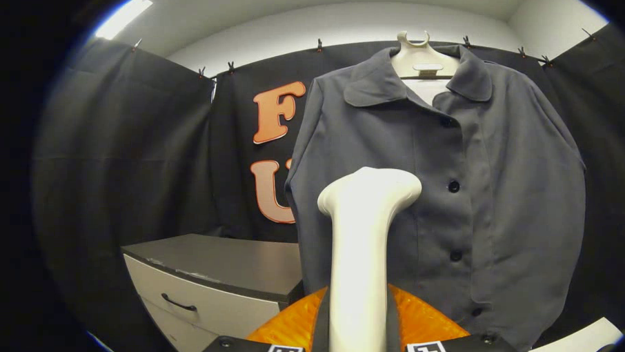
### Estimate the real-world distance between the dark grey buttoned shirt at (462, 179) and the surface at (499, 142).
About 8.8 cm

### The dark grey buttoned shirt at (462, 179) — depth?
About 23.6 cm

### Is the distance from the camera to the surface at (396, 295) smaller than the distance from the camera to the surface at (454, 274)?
Yes

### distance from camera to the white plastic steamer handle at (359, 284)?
About 10.4 cm

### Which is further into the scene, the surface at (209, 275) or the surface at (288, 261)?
The surface at (288, 261)

